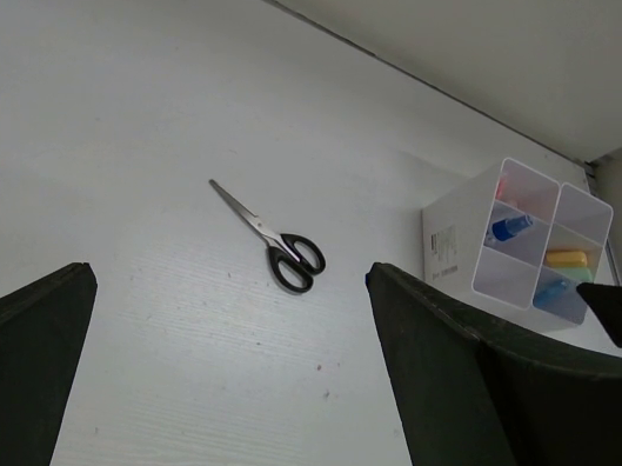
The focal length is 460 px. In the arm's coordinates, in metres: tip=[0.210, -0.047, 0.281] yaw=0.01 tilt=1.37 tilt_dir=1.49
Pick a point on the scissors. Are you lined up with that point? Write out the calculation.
Scissors: pixel (281, 244)
Going straight down, the gripper lands at: (106, 380)
Error right in the picture: about 0.165 m
Error up in the picture: about 0.148 m
Picture right, in the arm's axes = (cos(yaw), sin(yaw)) = (cos(0.01), sin(0.01)) = (1.000, 0.010)
Picture up, in the arm's axes = (-sin(yaw), cos(yaw)) = (-0.010, 1.000)
Move = error right * picture right + error up * picture up = 0.165 * (1.000, 0.010) + 0.148 * (-0.010, 1.000) = (0.164, 0.150) m
Target = tip + move = (0.210, -0.047) + (0.164, 0.150) = (0.374, 0.103) m
Length of the move = sqrt(0.164^2 + 0.150^2) = 0.222 m
Lined up (within 0.02 m)? 0.222 >= 0.02, so no
